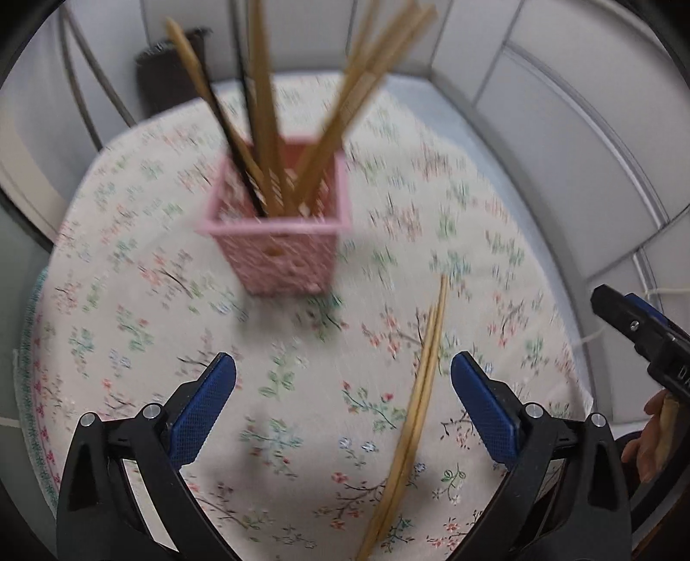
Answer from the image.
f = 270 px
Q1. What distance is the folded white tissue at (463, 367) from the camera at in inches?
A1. No folded white tissue visible.

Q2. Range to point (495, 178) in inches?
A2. 28.6 inches.

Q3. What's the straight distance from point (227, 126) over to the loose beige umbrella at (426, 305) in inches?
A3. Loose beige umbrella not visible.

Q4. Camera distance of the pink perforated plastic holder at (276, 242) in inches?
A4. 5.3 inches.

